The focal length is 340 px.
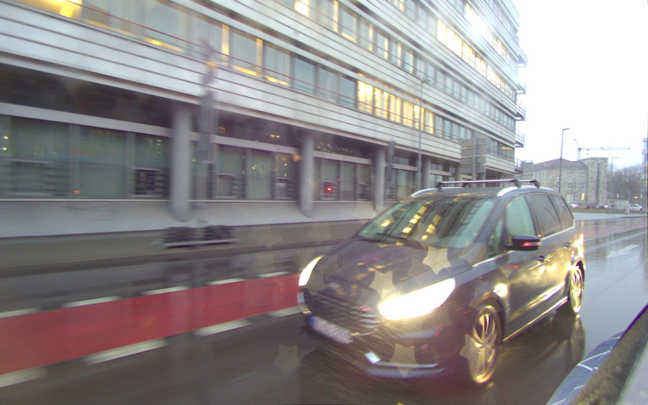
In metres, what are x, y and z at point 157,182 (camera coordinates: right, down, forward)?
(-5.69, -0.54, 11.75)

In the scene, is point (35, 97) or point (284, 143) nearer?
point (35, 97)

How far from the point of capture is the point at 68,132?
10136mm

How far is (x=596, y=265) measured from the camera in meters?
8.14

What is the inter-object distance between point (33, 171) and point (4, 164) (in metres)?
0.66

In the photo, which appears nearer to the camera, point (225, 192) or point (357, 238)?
point (357, 238)

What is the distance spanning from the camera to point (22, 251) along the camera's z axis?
24.9ft

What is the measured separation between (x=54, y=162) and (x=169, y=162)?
3.33 meters

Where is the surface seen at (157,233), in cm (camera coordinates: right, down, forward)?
(-528, 109, 1088)

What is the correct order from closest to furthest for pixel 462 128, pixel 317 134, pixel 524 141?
pixel 317 134
pixel 462 128
pixel 524 141

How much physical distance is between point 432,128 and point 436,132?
416 mm

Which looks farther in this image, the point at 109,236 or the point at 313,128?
the point at 313,128

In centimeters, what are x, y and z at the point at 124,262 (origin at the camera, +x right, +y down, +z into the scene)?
(-452, 143, 775)

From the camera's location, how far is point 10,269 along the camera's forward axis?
6548 mm

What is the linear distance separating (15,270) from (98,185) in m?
4.49

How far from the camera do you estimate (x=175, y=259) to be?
8.28 meters

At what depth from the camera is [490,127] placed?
3177 centimetres

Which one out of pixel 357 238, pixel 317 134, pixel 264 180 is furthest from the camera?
pixel 317 134

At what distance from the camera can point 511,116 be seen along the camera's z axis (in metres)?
37.0

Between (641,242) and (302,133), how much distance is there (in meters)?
14.5

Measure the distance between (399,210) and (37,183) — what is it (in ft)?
34.3

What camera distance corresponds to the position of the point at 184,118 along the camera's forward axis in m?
11.5

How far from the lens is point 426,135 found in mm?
22590
